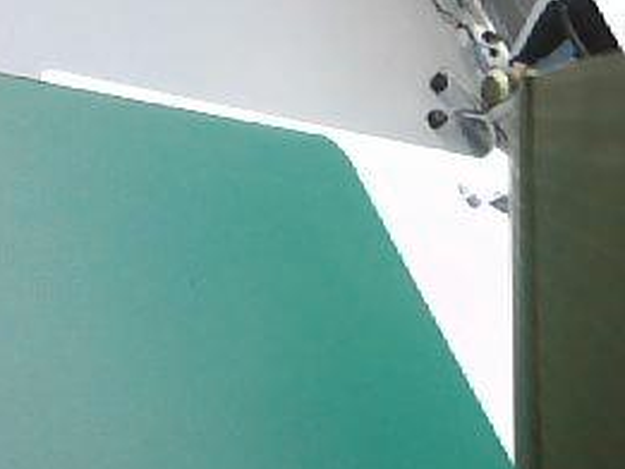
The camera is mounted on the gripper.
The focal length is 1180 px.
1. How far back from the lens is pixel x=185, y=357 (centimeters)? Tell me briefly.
66.9 centimetres, roughly.
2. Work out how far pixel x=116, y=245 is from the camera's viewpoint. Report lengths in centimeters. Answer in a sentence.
The camera is 67.6 centimetres from pixel x=116, y=245.
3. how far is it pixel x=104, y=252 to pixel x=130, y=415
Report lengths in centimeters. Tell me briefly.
Approximately 10.3 centimetres.
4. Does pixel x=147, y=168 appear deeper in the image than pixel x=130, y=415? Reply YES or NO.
YES
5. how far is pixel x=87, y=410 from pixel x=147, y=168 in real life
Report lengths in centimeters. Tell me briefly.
Somewhere around 21.0 centimetres.
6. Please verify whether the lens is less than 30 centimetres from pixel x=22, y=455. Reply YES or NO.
NO
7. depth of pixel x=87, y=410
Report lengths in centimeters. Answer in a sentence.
I'd estimate 58.2 centimetres.
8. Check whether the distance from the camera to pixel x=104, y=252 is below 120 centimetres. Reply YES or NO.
YES
